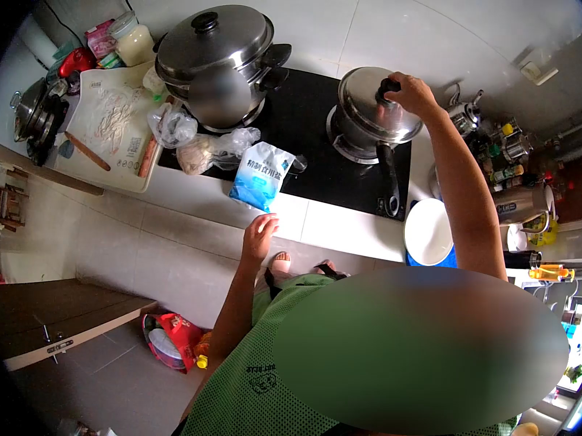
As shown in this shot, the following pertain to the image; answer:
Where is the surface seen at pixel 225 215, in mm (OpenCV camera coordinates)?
(-169, -5, 565)

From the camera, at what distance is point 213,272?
1313mm

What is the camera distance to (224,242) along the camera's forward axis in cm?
128.6

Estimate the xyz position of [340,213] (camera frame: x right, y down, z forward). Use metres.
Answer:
(0.127, -0.012, 0.571)

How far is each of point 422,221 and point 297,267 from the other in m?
0.896

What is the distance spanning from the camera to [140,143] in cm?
56.9

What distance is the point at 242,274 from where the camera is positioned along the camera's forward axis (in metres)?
0.410

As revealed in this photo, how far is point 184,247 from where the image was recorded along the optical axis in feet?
4.278

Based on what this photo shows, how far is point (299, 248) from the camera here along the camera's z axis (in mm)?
1317

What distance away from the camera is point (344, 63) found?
0.609 meters

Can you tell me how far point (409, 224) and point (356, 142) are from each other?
0.244 metres

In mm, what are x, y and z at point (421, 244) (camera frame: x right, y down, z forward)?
(350, 76, 530)

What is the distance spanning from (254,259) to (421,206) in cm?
44.0

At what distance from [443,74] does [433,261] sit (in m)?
0.624

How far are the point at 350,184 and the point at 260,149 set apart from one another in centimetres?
36.0

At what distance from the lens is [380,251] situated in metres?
0.557

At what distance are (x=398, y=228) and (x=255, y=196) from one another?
0.385 meters

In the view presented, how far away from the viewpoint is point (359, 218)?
0.567 m
